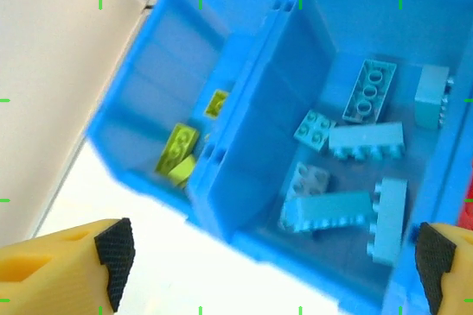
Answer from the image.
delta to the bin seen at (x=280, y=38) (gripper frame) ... 5 mm right; 5 mm up; 204 mm forward
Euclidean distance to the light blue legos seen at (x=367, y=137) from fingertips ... 215 mm
